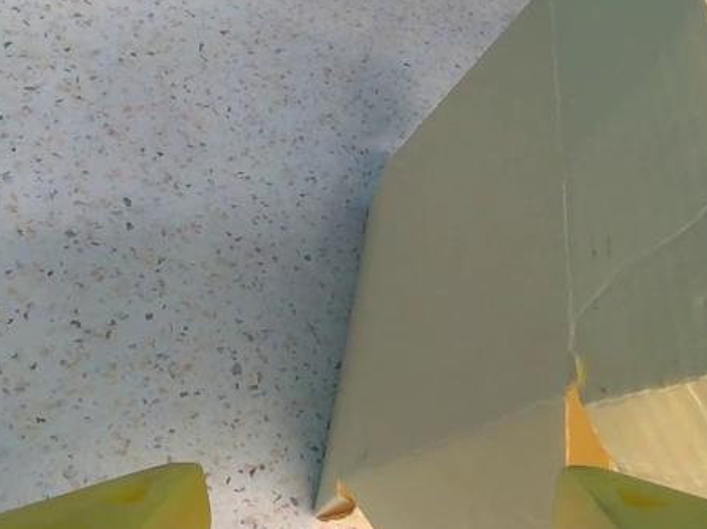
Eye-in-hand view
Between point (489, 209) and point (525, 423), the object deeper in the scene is point (489, 209).
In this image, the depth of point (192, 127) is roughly 11.4 inches.
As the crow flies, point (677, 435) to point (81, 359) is 7.6 inches.
